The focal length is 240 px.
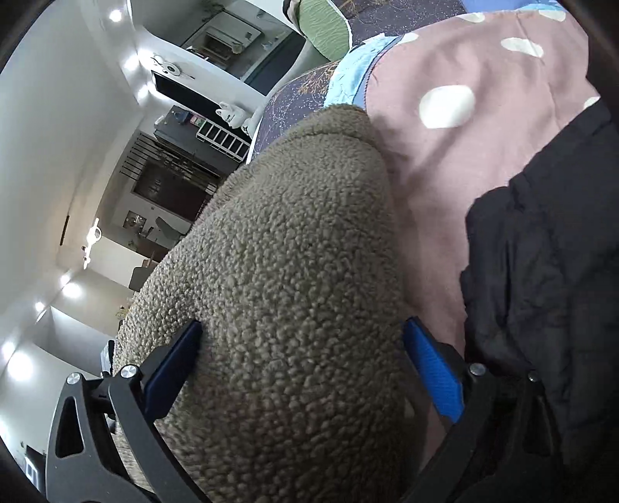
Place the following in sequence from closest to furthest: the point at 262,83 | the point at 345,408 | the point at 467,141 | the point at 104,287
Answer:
1. the point at 345,408
2. the point at 467,141
3. the point at 262,83
4. the point at 104,287

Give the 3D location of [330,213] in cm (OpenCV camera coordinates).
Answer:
(1.1, -1.9, 11.3)

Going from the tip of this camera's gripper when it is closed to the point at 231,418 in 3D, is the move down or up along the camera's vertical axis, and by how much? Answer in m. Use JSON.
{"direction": "down", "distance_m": 0.025}

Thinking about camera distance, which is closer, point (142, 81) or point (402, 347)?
point (402, 347)

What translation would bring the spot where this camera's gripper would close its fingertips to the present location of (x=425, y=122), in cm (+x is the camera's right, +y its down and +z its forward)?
(11.3, -16.3, 5.4)

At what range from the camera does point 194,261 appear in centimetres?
11.5

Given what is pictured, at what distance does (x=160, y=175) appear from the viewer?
4.235m

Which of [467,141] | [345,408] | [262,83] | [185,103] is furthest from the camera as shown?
[185,103]

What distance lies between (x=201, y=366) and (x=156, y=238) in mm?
5368

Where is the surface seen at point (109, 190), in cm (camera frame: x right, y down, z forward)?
(-423.6, -134.8, 367.2)

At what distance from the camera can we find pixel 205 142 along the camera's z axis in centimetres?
336.0

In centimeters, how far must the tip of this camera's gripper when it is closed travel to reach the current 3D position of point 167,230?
411.3

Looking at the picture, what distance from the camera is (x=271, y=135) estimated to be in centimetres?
44.8

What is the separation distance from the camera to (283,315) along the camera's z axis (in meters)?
0.089

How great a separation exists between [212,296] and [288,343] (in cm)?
4.3

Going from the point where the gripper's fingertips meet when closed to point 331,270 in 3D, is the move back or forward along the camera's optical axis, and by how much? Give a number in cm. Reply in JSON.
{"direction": "back", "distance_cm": 3.1}

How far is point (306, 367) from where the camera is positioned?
0.078 m

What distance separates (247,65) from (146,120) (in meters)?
2.374

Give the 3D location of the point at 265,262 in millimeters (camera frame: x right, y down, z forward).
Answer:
(-17, 4, 101)

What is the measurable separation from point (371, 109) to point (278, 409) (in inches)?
11.42

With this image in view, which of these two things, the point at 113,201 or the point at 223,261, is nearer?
the point at 223,261

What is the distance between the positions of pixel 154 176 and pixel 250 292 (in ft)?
18.058

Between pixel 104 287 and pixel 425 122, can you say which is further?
pixel 104 287

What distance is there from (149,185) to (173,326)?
555.0cm

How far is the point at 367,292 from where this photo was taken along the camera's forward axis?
0.328ft

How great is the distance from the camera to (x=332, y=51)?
2.445ft

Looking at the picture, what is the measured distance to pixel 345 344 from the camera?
8.5 centimetres
